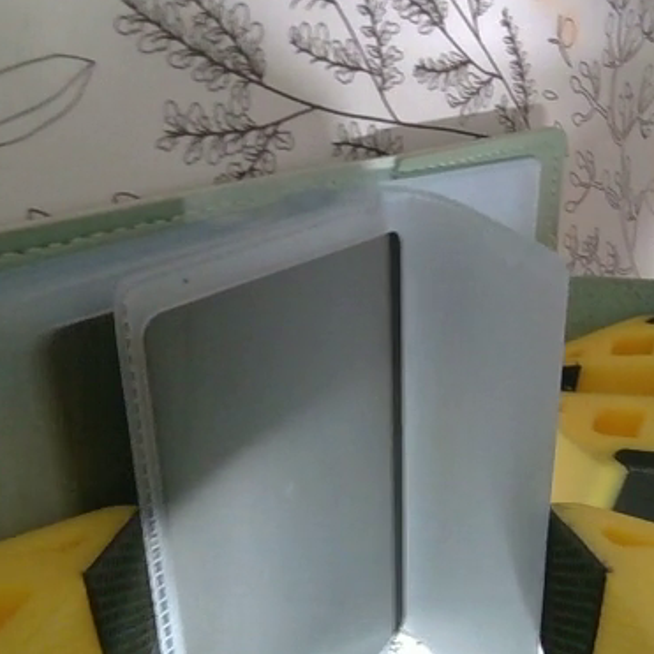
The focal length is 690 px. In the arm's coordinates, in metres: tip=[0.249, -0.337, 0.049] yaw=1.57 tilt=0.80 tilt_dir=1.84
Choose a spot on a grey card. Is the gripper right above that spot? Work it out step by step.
Grey card: at (275, 462)
Going straight down, the gripper lands at: (242, 475)
Offset right in the picture ≈ 0.006 m
Offset up in the picture ≈ -0.001 m
Picture right, in the arm's axes = (cos(yaw), sin(yaw)) = (cos(1.57), sin(1.57)) = (0.001, 1.000)
Picture up, in the arm's axes = (-sin(yaw), cos(yaw)) = (-1.000, 0.001)
Move = offset right × picture right + offset up × picture up = 0.006 × (0.001, 1.000) + (-0.001) × (-1.000, 0.001) = (0.001, 0.006) m
Goal = tip + move = (0.249, -0.337) + (0.001, 0.006) = (0.250, -0.331) m
Length of the move = √(0.001² + 0.006²) = 0.006 m
Lined up (within 0.02 m)? 0.006 < 0.02, so yes
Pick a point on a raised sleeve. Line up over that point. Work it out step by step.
Raised sleeve: at (468, 392)
Going straight down, the gripper lands at: (242, 475)
Offset right in the picture ≈ 0.034 m
Offset up in the picture ≈ 0.008 m
Picture right, in the arm's axes = (cos(yaw), sin(yaw)) = (cos(1.57), sin(1.57)) = (0.001, 1.000)
Picture up, in the arm's axes = (-sin(yaw), cos(yaw)) = (-1.000, 0.001)
Move = offset right × picture right + offset up × picture up = 0.034 × (0.001, 1.000) + 0.008 × (-1.000, 0.001) = (-0.008, 0.034) m
Goal = tip + move = (0.249, -0.337) + (-0.008, 0.034) = (0.241, -0.303) m
Length of the move = √((-0.008)² + 0.034²) = 0.035 m
Lined up already (within 0.02 m)? 0.035 ≥ 0.02, so no
